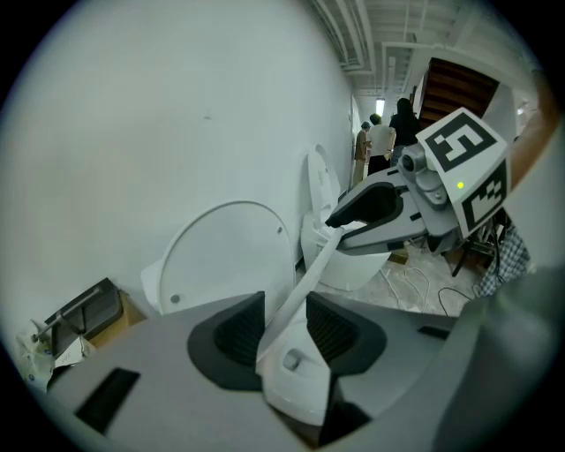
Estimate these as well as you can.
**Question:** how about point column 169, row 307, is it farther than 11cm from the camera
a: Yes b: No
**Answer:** a: Yes

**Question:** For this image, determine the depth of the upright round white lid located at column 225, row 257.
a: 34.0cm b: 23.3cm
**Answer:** b: 23.3cm

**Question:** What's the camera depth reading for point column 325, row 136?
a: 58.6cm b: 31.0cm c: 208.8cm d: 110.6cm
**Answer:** d: 110.6cm

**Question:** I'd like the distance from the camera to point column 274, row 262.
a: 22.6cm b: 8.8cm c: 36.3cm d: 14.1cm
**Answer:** c: 36.3cm

